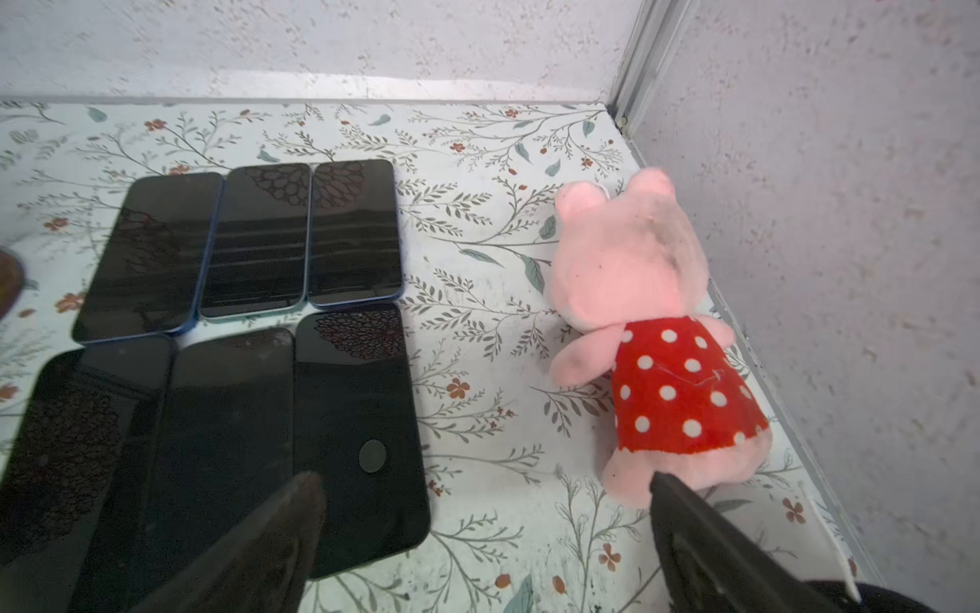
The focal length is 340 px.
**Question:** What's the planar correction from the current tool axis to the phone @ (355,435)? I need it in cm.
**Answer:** 8 to the left, then 8 down

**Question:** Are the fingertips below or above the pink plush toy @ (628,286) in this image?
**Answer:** below

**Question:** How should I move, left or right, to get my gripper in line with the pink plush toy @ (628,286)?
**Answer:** right

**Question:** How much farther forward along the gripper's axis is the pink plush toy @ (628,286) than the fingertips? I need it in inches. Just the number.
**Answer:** 5

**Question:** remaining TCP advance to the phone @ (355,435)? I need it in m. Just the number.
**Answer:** 0.09

